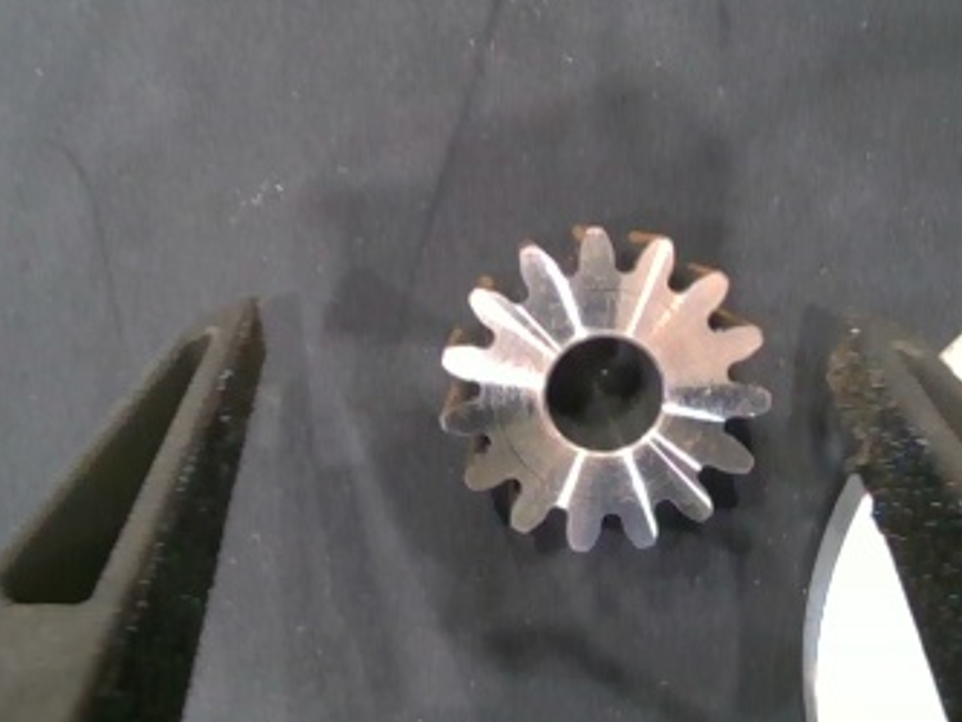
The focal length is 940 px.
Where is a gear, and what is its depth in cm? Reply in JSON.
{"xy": [593, 402], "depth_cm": 12.4}
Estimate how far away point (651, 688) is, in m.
0.152
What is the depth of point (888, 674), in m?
0.143
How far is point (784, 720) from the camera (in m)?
0.152
